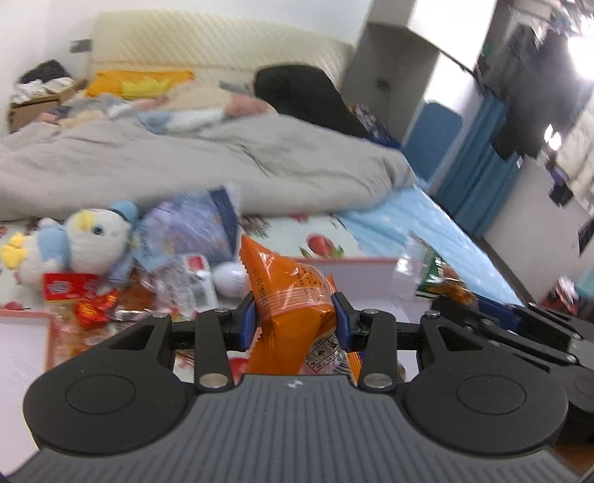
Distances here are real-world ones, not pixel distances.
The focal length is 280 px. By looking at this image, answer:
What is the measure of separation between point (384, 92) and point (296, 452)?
91.76 inches

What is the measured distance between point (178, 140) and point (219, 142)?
128 mm

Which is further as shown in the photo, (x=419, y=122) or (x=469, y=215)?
(x=469, y=215)

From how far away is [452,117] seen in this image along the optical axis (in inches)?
57.90

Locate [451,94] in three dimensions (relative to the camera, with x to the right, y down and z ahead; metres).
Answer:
(1.171, -1.048, 1.666)

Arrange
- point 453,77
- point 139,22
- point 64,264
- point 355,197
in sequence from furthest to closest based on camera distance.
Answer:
point 453,77 → point 139,22 → point 355,197 → point 64,264

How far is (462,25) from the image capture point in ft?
4.076

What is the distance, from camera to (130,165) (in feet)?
1.829

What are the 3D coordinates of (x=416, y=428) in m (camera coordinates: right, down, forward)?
(0.025, 0.041, 0.044)

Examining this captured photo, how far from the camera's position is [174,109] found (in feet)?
2.818

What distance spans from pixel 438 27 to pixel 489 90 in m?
0.582

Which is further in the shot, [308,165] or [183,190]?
[308,165]

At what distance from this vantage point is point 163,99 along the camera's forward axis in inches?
34.98

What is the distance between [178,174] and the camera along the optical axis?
0.568 metres

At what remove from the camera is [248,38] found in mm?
1447

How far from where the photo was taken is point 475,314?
13.5cm

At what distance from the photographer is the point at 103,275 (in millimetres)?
378

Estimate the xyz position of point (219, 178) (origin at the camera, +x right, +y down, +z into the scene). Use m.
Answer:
(-0.171, -0.121, 0.597)

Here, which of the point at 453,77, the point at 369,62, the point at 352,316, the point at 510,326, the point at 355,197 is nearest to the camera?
the point at 352,316

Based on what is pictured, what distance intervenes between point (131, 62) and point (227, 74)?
653 mm

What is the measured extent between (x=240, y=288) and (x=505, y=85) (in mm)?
1641

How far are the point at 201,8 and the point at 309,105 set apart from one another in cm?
113.4

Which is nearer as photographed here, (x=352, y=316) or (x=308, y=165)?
(x=352, y=316)
